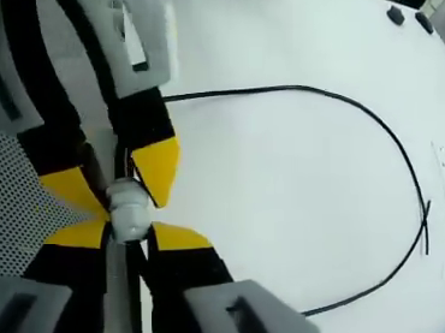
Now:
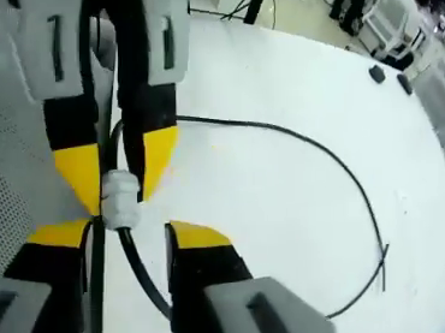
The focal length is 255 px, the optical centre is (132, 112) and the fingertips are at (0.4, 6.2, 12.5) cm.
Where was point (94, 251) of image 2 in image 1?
[122, 247]
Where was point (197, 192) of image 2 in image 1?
[226, 169]
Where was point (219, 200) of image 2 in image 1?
[251, 175]
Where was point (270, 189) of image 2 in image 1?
[303, 155]
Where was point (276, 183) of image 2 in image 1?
[309, 148]
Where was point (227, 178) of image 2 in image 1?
[257, 150]
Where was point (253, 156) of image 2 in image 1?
[282, 123]
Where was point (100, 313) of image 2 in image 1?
[139, 305]
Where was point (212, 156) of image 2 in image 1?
[237, 129]
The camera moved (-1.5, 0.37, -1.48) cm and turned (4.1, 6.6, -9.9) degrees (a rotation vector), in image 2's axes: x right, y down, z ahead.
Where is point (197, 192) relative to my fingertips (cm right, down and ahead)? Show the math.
Match in image 1: (226, 169)
Lens distortion: too large to triangulate
Depth by eye ≈ 28.7 cm
Right of the camera ≈ 7.8 cm
Down from the camera ≈ 9.6 cm
From the fingertips = (right, down, depth) − fingertips = (7.8, 9.6, 28.7) − (0.4, 6.2, 12.5) = (7.4, 3.4, 16.2) cm
Between the fingers? no
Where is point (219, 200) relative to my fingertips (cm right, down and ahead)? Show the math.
Match in image 1: (251, 175)
Lens distortion: too large to triangulate
Depth by eye ≈ 28.1 cm
Right of the camera ≈ 10.5 cm
Down from the camera ≈ 10.6 cm
From the fingertips = (right, down, depth) − fingertips = (10.5, 10.6, 28.1) − (0.4, 6.2, 12.5) = (10.1, 4.4, 15.6) cm
Between the fingers? no
